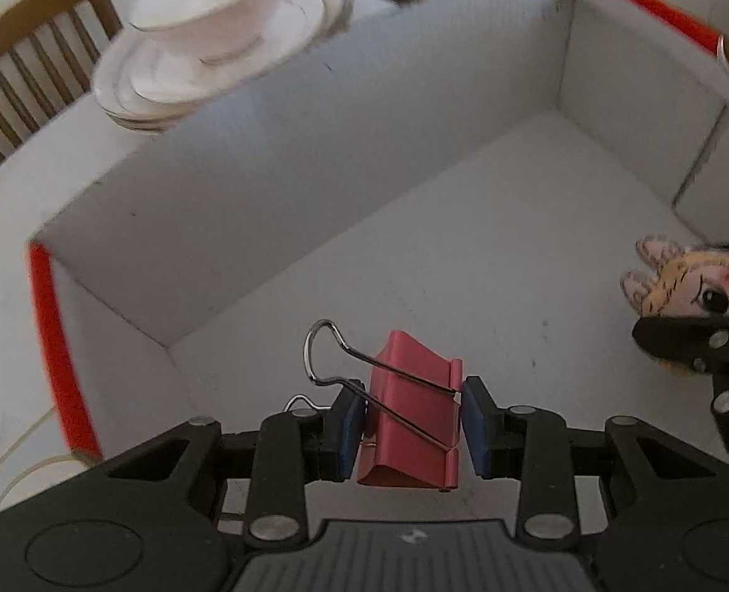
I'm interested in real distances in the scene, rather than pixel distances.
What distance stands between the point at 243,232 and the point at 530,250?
134mm

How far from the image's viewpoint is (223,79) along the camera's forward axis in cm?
24.1

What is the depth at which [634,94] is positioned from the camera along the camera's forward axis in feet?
0.592

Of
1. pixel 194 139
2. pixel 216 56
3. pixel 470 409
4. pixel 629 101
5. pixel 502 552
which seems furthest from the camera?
pixel 216 56

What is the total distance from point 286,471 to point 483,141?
211 millimetres

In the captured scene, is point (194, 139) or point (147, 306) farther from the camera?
point (147, 306)

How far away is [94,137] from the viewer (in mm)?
314

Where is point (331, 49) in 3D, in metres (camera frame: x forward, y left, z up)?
(0.153, 0.014, 0.091)

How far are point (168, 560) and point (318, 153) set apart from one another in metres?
0.168

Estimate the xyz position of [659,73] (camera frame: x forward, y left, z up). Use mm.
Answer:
(159, -133, 102)

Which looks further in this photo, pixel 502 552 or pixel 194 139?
pixel 194 139

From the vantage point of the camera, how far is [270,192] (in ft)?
0.620

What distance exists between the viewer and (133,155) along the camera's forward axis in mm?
141

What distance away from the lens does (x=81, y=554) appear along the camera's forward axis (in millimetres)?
48

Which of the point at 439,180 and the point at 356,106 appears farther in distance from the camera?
the point at 439,180

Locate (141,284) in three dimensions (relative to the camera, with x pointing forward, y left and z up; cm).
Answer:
(18.2, 9.7, 0.4)

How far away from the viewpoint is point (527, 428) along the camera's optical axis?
0.293 feet

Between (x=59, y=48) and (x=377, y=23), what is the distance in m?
0.953

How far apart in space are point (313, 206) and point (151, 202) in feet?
0.249

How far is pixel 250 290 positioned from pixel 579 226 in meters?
0.168

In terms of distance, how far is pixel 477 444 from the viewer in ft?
0.338

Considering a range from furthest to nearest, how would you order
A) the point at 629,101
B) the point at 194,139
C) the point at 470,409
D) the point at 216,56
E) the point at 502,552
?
the point at 216,56 → the point at 629,101 → the point at 194,139 → the point at 470,409 → the point at 502,552

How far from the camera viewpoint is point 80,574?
0.144ft
